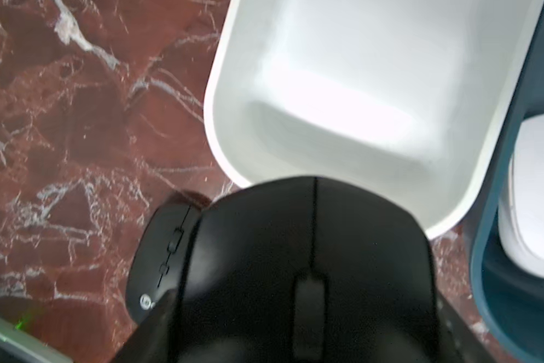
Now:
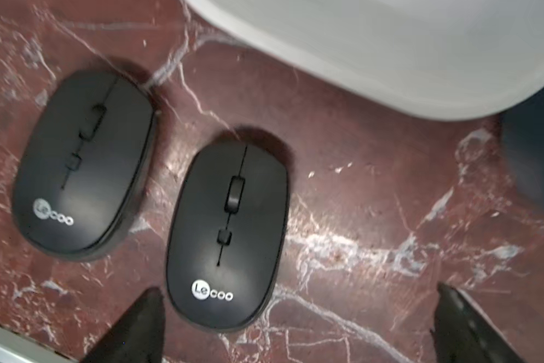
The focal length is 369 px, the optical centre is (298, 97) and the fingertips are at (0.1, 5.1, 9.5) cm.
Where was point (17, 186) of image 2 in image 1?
[128, 284]
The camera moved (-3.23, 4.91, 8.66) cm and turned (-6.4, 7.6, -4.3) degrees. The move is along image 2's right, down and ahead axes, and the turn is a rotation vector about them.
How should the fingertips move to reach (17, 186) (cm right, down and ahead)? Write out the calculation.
Same point in image 1: (128, 284)
Lens distortion: small, but non-square pixels can throw off triangulation
Estimated depth ≈ 18.3 cm
Right of the camera ≈ -14.0 cm
Down from the camera ≈ 4.1 cm
From the fingertips = (right, down, depth) − fingertips = (-14.0, 4.1, 18.3) − (0.1, 5.1, 9.5) = (-14.1, -1.0, 8.8) cm
If I closed now, would that point be between the fingertips? no
